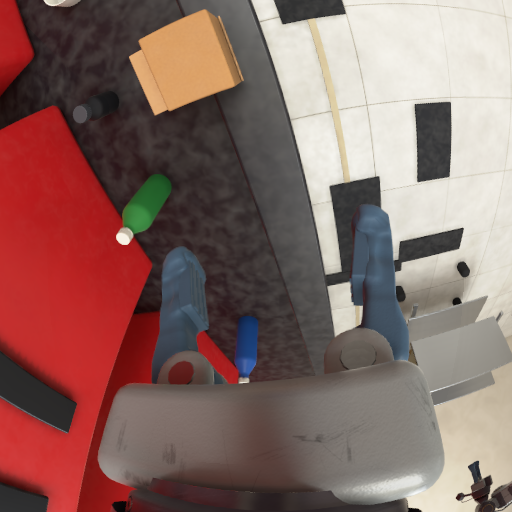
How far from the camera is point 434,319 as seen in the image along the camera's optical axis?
1.909 meters

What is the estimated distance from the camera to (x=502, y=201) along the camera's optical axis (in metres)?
1.538

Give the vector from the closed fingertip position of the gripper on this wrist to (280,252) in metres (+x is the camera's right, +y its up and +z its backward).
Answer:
(0.062, 0.004, -0.634)

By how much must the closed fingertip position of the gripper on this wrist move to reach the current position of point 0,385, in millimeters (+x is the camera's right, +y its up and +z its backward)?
(-444, -227, -140)

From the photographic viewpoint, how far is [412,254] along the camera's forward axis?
6.410 ft

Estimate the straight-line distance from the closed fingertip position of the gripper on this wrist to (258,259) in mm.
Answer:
723

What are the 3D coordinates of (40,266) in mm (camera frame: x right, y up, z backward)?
(-453, -22, -430)

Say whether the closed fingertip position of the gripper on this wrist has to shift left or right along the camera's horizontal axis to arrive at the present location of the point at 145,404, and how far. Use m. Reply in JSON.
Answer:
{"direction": "left", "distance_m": 0.033}

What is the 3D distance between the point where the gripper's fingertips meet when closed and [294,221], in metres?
0.575

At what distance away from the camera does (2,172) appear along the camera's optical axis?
34.3 centimetres

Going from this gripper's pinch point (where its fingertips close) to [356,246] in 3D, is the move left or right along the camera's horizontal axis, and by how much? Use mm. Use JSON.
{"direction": "right", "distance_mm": 29}

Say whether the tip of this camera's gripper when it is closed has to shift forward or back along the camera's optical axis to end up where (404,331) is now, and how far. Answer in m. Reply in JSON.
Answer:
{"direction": "back", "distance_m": 0.061}

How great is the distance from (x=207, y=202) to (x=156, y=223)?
18.3 cm

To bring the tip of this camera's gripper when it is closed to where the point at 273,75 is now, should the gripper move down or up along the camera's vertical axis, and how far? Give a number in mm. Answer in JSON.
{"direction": "up", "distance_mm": 356}

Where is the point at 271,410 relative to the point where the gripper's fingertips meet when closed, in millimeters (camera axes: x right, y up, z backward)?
(-5, -34, 80)

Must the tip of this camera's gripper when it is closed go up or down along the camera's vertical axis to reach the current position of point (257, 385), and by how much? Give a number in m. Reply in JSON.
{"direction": "down", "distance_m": 0.031}

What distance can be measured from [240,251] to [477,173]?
1902mm

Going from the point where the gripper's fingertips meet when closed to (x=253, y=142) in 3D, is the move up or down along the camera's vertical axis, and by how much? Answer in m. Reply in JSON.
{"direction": "up", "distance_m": 0.244}

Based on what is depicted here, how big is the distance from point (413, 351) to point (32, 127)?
238.7 cm

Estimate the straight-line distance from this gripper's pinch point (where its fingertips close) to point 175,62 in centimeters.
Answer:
34.4
